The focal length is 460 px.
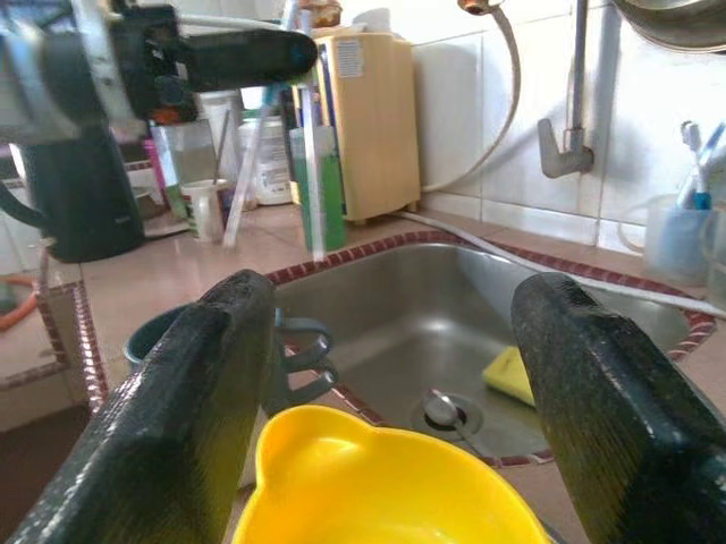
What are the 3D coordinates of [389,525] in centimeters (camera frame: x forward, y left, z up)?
(19.2, -1.1, -11.0)

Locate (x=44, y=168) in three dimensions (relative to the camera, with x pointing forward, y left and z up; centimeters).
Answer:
(68.8, 48.4, 14.9)

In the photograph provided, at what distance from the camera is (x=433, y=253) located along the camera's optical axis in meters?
0.684

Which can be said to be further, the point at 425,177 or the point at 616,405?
the point at 425,177

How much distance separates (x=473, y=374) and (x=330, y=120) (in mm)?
424

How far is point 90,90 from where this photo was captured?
23.0cm

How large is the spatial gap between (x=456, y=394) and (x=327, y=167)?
350 millimetres

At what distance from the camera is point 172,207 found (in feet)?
2.717

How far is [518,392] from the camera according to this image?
21.48 inches

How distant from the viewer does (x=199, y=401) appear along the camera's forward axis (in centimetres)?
6.1

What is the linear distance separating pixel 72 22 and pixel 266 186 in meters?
0.734

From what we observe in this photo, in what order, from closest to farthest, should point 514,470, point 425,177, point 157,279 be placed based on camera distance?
point 514,470
point 157,279
point 425,177

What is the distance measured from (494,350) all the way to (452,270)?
5.12 inches

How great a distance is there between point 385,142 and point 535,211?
25.5 cm

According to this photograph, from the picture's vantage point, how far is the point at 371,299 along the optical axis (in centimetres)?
67.6

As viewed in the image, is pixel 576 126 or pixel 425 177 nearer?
pixel 576 126

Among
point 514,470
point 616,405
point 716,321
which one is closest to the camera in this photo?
point 616,405

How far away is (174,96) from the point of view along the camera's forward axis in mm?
240

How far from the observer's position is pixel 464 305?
2.224ft

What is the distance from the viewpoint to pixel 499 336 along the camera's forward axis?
63.7 centimetres

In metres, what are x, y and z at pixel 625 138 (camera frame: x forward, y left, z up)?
(0.520, -0.302, 0.146)

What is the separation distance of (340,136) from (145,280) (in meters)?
0.345

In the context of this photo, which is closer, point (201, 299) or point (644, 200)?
point (201, 299)
